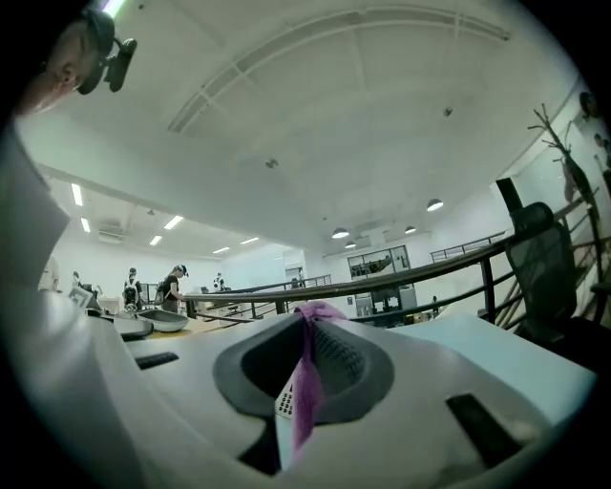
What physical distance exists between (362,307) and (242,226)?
7.38 m

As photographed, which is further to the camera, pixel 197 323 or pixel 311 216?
pixel 311 216

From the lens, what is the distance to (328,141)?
2535mm

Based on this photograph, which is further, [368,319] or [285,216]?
[285,216]

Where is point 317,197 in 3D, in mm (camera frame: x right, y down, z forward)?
(305, -1276, 4115)

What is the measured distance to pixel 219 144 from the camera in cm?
220.6

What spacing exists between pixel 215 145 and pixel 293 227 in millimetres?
3073

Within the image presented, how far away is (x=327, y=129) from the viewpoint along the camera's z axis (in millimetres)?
2288

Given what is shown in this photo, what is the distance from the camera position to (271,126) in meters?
2.12

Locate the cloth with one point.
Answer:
(307,372)

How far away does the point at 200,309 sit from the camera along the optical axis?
1.57 meters

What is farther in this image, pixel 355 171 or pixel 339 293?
pixel 355 171

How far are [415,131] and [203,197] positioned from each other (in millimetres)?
4301

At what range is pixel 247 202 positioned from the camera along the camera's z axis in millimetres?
2960

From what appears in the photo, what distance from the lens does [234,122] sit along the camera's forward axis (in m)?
1.90

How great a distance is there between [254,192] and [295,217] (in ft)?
5.88

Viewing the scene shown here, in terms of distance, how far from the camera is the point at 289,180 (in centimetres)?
344.2

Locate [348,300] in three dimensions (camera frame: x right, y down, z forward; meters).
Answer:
(2.343, 3.342, 7.550)
